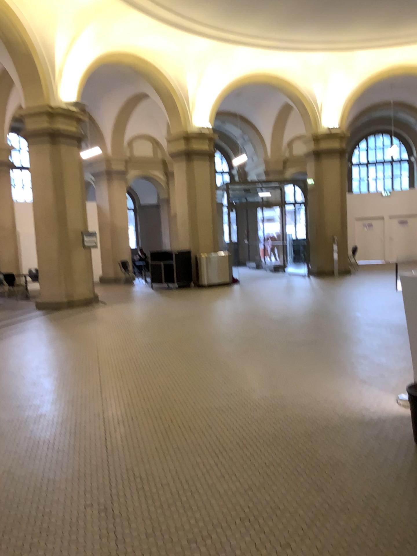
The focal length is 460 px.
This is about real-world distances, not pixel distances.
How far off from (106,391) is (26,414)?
800mm

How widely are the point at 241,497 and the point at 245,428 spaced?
38.1 inches

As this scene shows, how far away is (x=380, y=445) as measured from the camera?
3.28m

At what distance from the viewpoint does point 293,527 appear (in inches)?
96.2

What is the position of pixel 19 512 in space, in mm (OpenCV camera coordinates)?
(-1103, 1372, 2699)

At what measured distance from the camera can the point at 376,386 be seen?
176 inches

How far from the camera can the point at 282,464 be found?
307cm

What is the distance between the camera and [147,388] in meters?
4.71

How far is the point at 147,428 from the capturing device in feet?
12.4

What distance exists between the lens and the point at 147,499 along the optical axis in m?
2.75

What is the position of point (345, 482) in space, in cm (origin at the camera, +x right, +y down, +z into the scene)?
(82, 125, 282)

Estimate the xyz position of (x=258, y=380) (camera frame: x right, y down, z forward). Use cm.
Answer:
(51, 107, 479)

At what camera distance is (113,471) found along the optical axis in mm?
3115

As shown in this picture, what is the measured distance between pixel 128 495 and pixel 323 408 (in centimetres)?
191

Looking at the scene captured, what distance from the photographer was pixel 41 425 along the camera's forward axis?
395 centimetres
